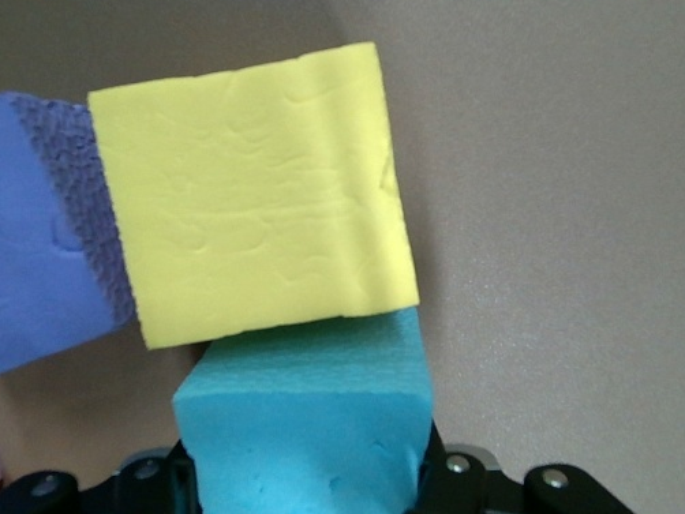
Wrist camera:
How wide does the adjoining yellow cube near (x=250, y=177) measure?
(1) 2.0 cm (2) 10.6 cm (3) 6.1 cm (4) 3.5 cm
3
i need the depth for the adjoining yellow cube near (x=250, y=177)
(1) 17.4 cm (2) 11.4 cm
2
